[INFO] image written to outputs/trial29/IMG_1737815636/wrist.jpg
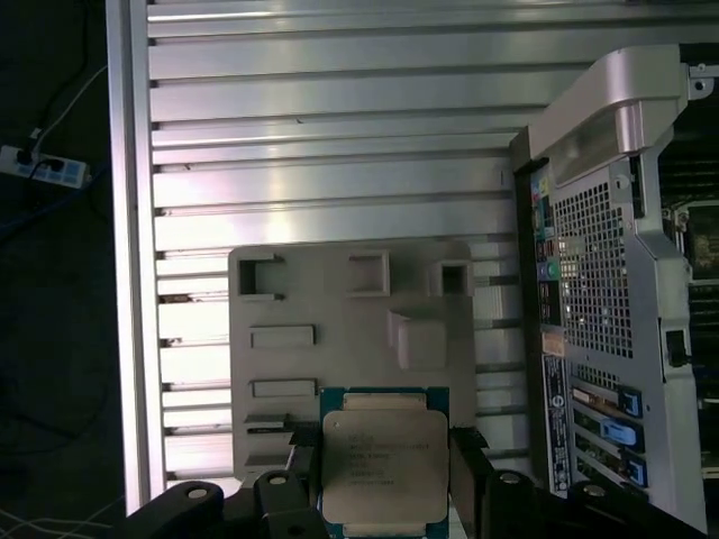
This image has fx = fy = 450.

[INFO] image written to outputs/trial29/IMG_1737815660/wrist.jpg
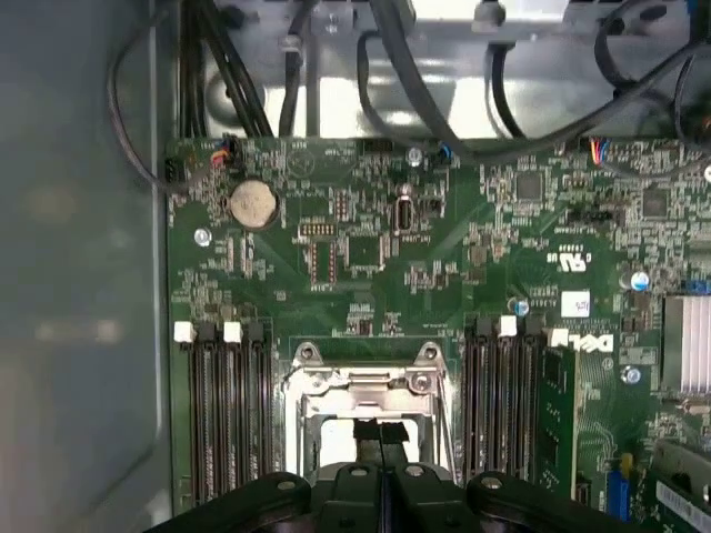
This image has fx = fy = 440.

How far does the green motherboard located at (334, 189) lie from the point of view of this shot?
The camera is separated from the green motherboard located at (334, 189) by 19.8 centimetres.
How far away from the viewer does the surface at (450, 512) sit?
The camera is separated from the surface at (450, 512) by 9.3 centimetres.
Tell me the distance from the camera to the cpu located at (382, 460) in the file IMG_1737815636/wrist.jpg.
The range from the camera to the cpu located at (382, 460) in the file IMG_1737815636/wrist.jpg is 14.5 centimetres.
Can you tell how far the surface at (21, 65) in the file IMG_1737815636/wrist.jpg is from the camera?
The distance from the camera to the surface at (21, 65) in the file IMG_1737815636/wrist.jpg is 121.7 centimetres.
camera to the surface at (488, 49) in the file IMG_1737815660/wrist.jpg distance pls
The surface at (488, 49) in the file IMG_1737815660/wrist.jpg is at a depth of 20.8 centimetres.
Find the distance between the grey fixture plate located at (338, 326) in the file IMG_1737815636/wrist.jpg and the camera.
The distance between the lens and the grey fixture plate located at (338, 326) in the file IMG_1737815636/wrist.jpg is 39.6 centimetres.
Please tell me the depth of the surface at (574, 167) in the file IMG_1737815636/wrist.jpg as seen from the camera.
The range from the camera to the surface at (574, 167) in the file IMG_1737815636/wrist.jpg is 32.0 centimetres.
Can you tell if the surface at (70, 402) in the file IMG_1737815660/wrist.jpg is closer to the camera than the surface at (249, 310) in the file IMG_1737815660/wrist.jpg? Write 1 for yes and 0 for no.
1
